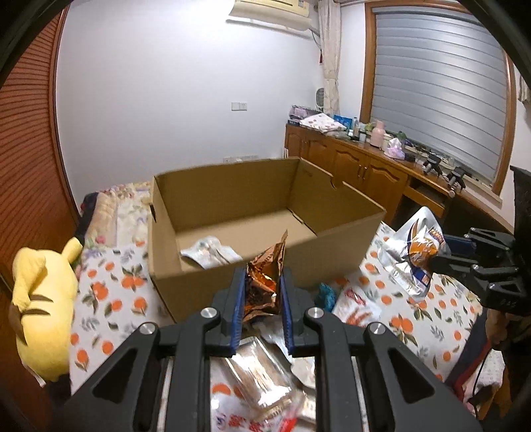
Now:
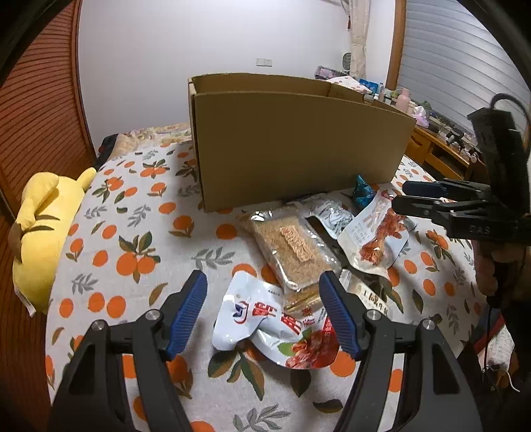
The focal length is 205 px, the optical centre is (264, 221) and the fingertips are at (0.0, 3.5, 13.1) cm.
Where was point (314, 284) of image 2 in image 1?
[273, 403]
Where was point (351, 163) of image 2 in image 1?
[315, 267]
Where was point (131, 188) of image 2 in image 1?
[116, 301]
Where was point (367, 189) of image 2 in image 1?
[329, 297]
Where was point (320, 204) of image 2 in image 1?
[280, 327]
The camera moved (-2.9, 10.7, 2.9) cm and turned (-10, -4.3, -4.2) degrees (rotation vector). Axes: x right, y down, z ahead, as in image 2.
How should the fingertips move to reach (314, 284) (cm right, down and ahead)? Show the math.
In image 1: (273, 403)
Lens distortion: too large to triangulate
Depth: about 14.0 cm
Right of the camera: about 3.6 cm
Down from the camera: about 4.6 cm
Offset = (right, down, depth) - fingertips = (3.6, 4.6, 14.0) - (0.0, 3.5, 13.1) = (3.6, 1.1, 0.9) cm
Between the fingers? maybe
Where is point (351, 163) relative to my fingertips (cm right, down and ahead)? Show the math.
In image 1: (315, 267)
Lens distortion: too large to triangulate
Depth: about 23.3 cm
Right of the camera: about 11.0 cm
Down from the camera: about -7.2 cm
Offset = (right, down, depth) - fingertips = (11.0, -7.2, 23.3) - (0.0, 3.5, 13.1) = (11.0, -10.7, 10.2) cm
Between the fingers? no
